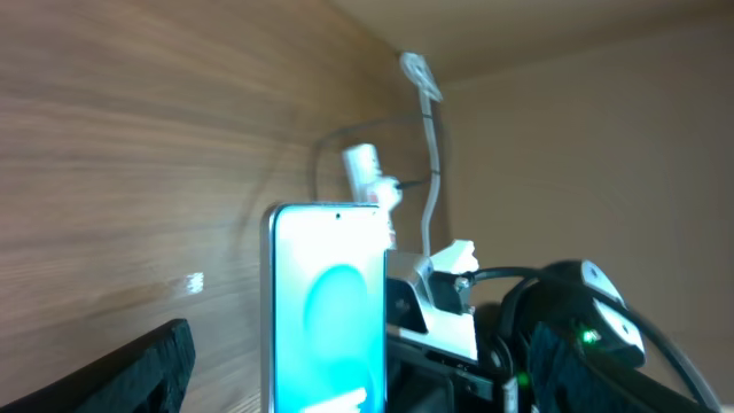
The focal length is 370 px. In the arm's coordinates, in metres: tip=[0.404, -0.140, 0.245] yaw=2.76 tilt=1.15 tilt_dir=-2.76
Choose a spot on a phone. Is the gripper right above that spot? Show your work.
Phone: pixel (325, 246)
Where the gripper would land: (4, 307)
Error right in the picture ≈ 0.042 m
Error up in the picture ≈ 0.031 m
Picture right, in the arm's axes = (cos(yaw), sin(yaw)) = (cos(2.76), sin(2.76)) = (-0.928, 0.372)
Picture up, in the arm's axes = (-sin(yaw), cos(yaw)) = (-0.372, -0.928)
Move = error right × picture right + error up × picture up = 0.042 × (-0.928, 0.372) + 0.031 × (-0.372, -0.928) = (-0.051, -0.013) m
Goal = tip + move = (0.404, -0.140) + (-0.051, -0.013) = (0.353, -0.153) m
Distance to move = √((-0.051)² + (-0.013)²) = 0.053 m
Lined up (within 0.02 m)? 0.053 ≥ 0.02, so no
